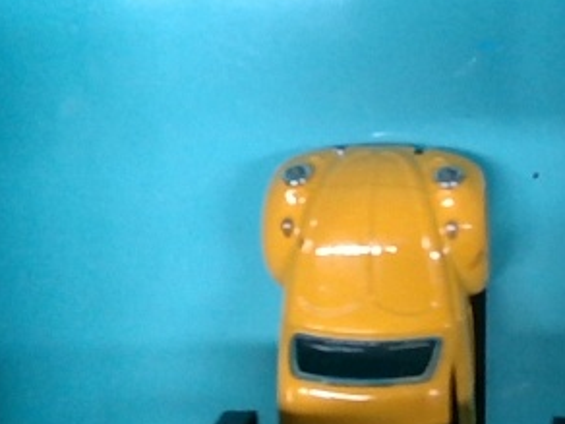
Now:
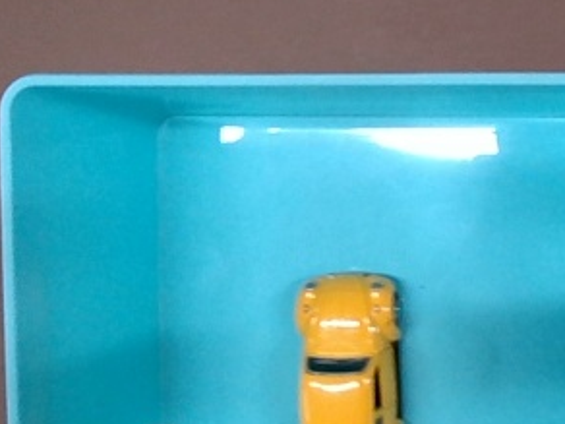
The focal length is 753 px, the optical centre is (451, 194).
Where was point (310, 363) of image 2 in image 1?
[301, 349]
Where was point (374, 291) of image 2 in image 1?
[444, 189]
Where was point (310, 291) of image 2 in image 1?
[295, 186]
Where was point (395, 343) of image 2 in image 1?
[480, 295]
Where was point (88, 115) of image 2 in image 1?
out of view
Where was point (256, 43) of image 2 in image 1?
out of view
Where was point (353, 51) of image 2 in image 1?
out of view
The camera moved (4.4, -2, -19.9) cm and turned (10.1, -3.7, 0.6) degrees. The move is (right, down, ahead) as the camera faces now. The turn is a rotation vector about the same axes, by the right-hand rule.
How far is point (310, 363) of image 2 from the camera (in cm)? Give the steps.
Match in image 1: (301, 349)
Lens distortion: small
Corrected for the turn = (301, 349) rotated by (-10.1, 3.7, -0.6) degrees = (347, 493)
Parallax in y = 493 − 363 = 130 px
Pixels from centre = 493 − 194 = 299 px
Depth = (focal length × move down − pixels from centre × move ahead) ÷ parallax = (753 × (-2) − 299 × (-19.9)) ÷ 130 = (-1506 − (-5950.1)) ÷ 130 = 4444.1 ÷ 130 = 34.2 cm
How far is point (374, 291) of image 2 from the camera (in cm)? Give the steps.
Match in image 1: (444, 189)
Lens distortion: small
Corrected for the turn = (444, 189) rotated by (-10.1, 3.7, -0.6) degrees = (494, 323)
Parallax in x = 494 − 374 = 120 px
Pixels from centre = 494 − 451 = 43 px
Depth = (focal length × move right − pixels from centre × move ahead) ÷ parallax = (753 × 4.4 − 43 × (-19.9)) ÷ 120 = (3313.2 − (-855.7)) ÷ 120 = 4168.9 ÷ 120 = 34.7 cm
